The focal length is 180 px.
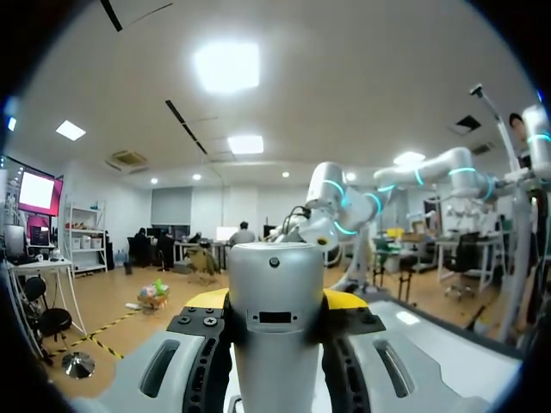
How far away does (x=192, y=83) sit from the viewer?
146.5cm

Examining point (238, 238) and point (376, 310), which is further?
point (238, 238)

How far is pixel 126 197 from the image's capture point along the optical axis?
3792 mm

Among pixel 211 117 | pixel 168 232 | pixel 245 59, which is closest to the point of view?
pixel 245 59

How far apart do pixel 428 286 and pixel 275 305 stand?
11.293 feet

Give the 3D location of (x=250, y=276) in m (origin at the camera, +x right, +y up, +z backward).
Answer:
(-0.013, -0.029, -0.078)

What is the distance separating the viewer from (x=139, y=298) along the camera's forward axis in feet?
5.40

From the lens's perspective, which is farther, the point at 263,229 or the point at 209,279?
the point at 263,229

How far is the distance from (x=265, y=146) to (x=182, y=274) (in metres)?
3.46

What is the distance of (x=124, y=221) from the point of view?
3699 mm

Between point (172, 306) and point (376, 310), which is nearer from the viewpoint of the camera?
point (376, 310)

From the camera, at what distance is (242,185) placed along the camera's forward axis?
16.532ft

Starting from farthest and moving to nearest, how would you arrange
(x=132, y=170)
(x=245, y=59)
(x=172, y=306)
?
(x=132, y=170) > (x=172, y=306) > (x=245, y=59)

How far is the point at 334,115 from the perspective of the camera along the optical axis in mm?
2277

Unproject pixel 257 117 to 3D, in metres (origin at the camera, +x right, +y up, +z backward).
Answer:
(-0.316, 1.363, -2.333)

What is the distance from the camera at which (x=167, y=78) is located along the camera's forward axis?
127.8cm

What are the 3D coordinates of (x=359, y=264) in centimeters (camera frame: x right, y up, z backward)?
(99.2, -64.5, -206.9)

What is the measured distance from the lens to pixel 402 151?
3090 millimetres

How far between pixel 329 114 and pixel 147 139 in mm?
3014

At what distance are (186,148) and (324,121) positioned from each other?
2.50 metres

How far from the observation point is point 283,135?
2885 mm

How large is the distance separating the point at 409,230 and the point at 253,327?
17.193 ft

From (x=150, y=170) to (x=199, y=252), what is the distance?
8.189 feet
